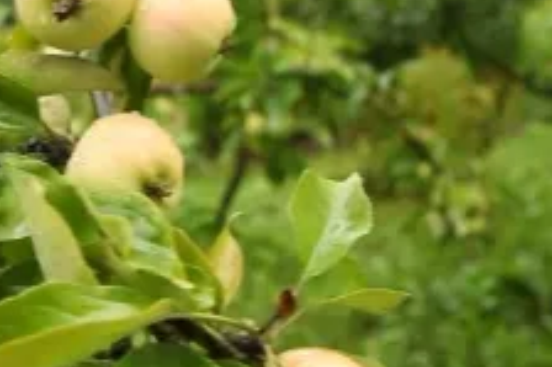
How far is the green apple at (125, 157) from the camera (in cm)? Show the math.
Opposite edges: (65, 165), (185, 164)
Physical size ≈ 5.4 cm
Size in pixels = sqrt((185 - 65)^2 + (165 - 164)^2) = 120 px
Focal length ≈ 1270 px
Distance = focal length * physical size / size in pixels = 1270 * 5.4 / 120 = 57.1 cm
